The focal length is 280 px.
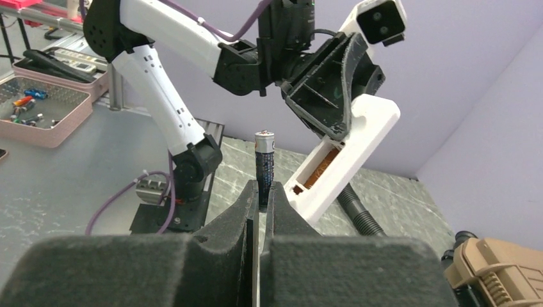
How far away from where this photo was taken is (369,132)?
23.3cm

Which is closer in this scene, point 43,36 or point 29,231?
point 29,231

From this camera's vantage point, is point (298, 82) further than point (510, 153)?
No

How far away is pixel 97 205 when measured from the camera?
52.7cm

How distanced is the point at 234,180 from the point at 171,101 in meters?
0.27

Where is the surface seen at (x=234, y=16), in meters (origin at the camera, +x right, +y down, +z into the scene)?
(-0.100, -0.325, 0.661)

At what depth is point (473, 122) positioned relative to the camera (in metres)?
0.84

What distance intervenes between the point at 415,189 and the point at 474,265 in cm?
49.0

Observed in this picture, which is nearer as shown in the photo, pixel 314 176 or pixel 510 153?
pixel 314 176

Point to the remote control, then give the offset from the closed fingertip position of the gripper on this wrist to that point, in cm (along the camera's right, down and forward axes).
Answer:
(349, 137), offset (6.8, -3.1, 8.8)

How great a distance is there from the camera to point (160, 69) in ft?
1.61

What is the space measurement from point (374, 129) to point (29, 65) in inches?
35.13

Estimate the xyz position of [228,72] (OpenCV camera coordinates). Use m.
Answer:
(-0.068, -0.113, 0.394)

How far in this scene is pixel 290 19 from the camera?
1.077 ft

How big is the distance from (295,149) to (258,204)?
0.81 metres

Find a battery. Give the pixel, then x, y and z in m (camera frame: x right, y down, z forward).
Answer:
[264, 163], at (-0.006, 0.006, 0.141)

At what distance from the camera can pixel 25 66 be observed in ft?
2.32

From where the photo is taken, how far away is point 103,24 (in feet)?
1.40

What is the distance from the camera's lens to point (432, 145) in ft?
3.08
